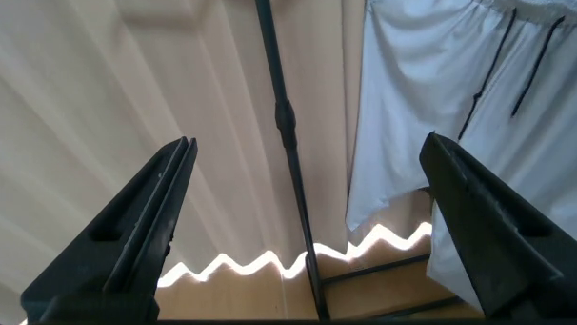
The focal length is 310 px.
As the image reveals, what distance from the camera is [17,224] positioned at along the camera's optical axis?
945mm

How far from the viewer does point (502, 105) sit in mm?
645

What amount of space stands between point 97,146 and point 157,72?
288mm

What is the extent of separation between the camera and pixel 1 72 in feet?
2.006

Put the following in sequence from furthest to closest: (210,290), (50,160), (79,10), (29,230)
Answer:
(210,290) > (29,230) > (50,160) > (79,10)

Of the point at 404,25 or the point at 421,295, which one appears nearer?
the point at 404,25

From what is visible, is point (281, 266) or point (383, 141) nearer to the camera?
point (383, 141)

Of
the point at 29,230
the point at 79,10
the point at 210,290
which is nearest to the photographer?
the point at 79,10

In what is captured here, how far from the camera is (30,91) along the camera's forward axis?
0.646 meters

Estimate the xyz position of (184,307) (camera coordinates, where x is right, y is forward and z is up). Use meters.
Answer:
(-0.413, 1.236, -0.572)

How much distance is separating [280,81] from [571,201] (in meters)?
0.671

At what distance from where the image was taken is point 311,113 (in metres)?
0.807

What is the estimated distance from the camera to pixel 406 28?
1.914 ft

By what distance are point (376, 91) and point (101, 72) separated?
1.956 feet

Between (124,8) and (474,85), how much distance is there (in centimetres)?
68.7

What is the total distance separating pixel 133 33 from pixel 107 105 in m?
0.220

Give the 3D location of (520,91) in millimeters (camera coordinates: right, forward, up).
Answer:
(448, 610, 138)

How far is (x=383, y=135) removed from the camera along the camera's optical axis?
813mm

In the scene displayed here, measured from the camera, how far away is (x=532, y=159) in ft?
2.200

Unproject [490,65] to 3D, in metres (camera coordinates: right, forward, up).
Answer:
(0.388, 0.606, 0.187)

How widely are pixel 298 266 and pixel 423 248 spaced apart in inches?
19.57

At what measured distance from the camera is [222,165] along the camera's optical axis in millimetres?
871
